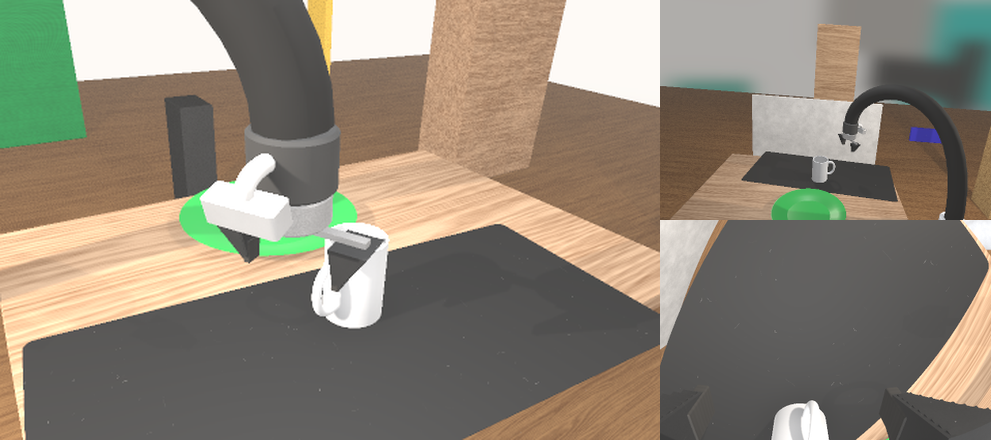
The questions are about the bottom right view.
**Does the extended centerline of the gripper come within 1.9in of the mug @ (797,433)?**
nope

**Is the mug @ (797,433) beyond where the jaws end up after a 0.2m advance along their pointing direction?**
nope

